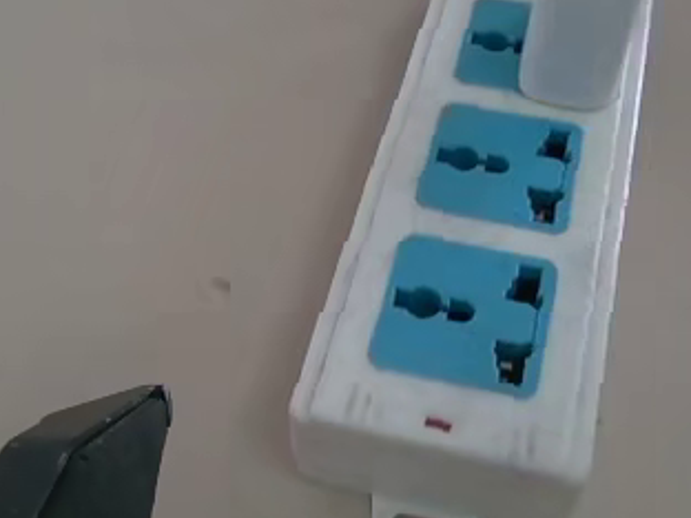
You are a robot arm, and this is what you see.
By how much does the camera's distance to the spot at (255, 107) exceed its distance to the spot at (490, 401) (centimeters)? roughly 10.0 cm
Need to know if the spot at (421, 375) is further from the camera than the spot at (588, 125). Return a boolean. false
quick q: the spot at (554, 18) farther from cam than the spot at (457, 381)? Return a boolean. true
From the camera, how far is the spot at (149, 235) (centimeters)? roughly 23.1 cm
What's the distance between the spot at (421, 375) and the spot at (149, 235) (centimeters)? roughly 9.8 cm
